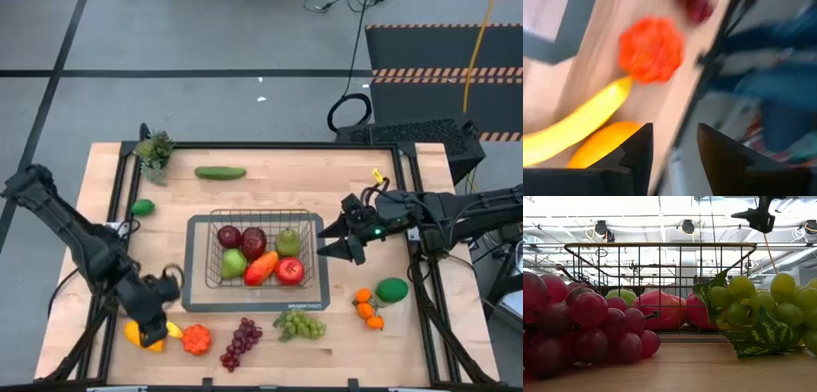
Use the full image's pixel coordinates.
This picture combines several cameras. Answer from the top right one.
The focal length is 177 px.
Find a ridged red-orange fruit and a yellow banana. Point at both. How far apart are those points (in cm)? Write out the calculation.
Ridged red-orange fruit: at (650, 50), depth ~ 18.6 cm
Yellow banana: at (554, 135), depth ~ 17.9 cm
Gap across the image ~ 13.2 cm
Depth gap = 18.6 - 17.9 = 0.7 cm
Total distance = sqrt(gap across the image**2 + depth gap**2) = sqrt(13.2**2 + 0.7**2) = 13.2 cm
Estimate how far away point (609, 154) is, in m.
0.07
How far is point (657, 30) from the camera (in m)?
0.19
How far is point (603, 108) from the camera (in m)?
0.20
